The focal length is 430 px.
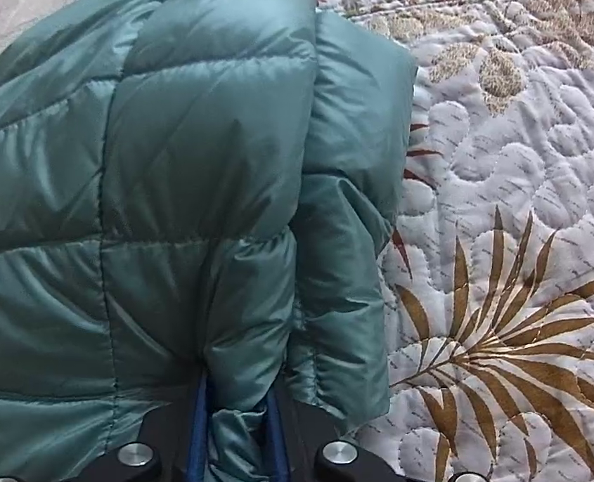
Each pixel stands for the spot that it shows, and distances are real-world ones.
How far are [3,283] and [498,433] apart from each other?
169mm

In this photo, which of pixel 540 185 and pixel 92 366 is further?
pixel 540 185

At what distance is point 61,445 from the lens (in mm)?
102

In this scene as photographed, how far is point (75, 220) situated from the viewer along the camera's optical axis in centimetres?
11.6

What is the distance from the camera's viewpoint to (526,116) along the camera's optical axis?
16.3cm

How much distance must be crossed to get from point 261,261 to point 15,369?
8.8cm

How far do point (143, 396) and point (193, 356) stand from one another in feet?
0.065

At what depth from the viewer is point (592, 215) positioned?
0.138 m

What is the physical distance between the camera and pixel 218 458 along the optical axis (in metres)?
0.093

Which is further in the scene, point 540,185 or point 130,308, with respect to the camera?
point 540,185

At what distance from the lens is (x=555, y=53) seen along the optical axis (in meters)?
0.172

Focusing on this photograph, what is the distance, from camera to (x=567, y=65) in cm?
16.7

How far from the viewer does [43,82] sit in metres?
0.139

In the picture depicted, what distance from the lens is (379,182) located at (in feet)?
0.429

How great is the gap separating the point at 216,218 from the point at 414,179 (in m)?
0.092

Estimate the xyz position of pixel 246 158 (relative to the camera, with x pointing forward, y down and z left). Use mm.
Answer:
(105, -21, 12)

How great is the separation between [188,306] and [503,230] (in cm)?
11.4

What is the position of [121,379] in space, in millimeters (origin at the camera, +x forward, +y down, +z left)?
(110, 39, 49)

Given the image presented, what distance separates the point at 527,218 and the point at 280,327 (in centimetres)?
10.4

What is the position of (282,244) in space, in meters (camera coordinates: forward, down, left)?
(0.108, 0.001, 0.004)

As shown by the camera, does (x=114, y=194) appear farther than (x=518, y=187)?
No
